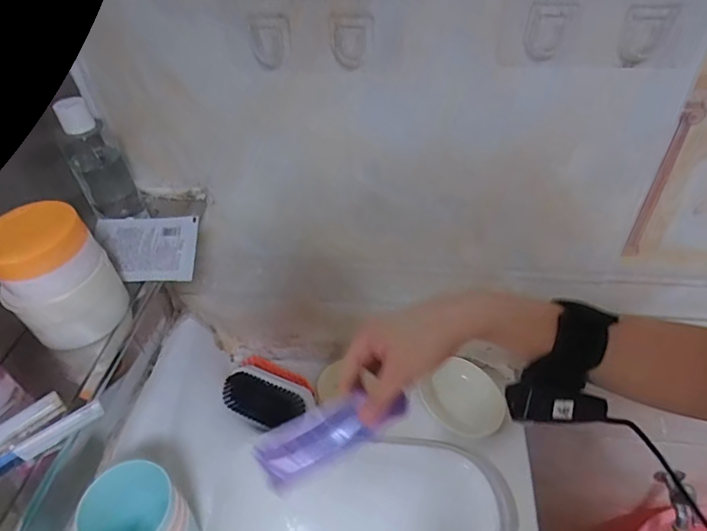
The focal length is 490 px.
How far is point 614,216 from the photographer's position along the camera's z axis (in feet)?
1.687

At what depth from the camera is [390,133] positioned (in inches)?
18.25

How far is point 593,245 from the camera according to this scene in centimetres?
54.3

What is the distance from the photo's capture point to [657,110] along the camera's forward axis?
1.397ft

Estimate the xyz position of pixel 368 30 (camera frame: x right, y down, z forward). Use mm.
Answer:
(13, -194, 402)

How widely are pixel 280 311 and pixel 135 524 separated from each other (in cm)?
29.6

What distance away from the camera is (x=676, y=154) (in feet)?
1.479

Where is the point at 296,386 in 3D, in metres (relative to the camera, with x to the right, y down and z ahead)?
(-0.073, 0.155, 0.627)

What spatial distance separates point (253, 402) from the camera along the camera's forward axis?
63.2 cm

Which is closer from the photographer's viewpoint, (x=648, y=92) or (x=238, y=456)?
(x=648, y=92)

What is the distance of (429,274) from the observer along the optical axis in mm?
589

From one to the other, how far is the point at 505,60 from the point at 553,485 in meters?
0.940

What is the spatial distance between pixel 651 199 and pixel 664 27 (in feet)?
0.552

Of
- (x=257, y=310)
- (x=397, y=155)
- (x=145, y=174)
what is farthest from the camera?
(x=257, y=310)

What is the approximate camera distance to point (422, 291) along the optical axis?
0.611 meters

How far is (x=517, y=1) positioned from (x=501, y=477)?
49.9 cm

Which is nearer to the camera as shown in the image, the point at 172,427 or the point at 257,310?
the point at 172,427

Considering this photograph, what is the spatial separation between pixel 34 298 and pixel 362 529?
461 millimetres

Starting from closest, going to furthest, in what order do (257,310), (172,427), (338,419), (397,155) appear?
(338,419) → (397,155) → (172,427) → (257,310)

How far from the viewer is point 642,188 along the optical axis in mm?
487

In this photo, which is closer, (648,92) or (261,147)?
(648,92)

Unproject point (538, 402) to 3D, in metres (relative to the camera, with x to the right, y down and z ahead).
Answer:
(0.138, 0.101, 0.361)

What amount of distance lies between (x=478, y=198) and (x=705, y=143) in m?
0.203
